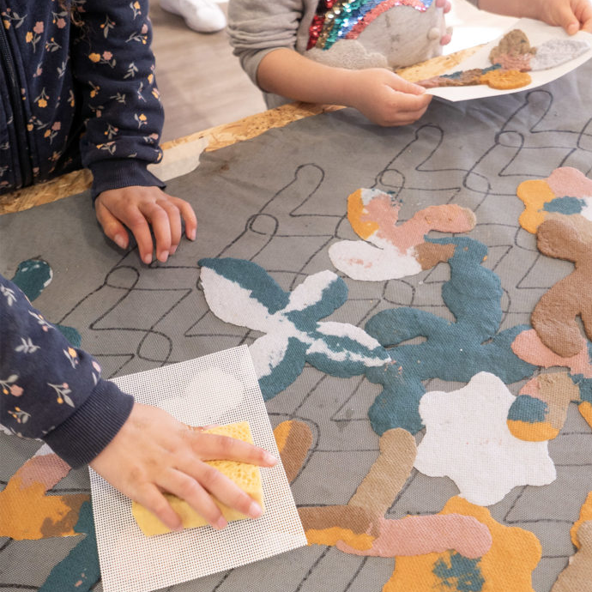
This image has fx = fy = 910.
* **estimated width of the teal flower shape at pixel (444, 340) (mm):** 173
* **max dimension of the cuff of sleeve at pixel (91, 425) (mm):** 67
* **est. length of the white flower shape at pixel (480, 443) (mm):** 122
* **the cuff of sleeve at pixel (91, 425) depth value (mm):** 677
* **the teal flower shape at pixel (444, 340)/the yellow flower shape at pixel (469, 583) farther from lens:** teal flower shape
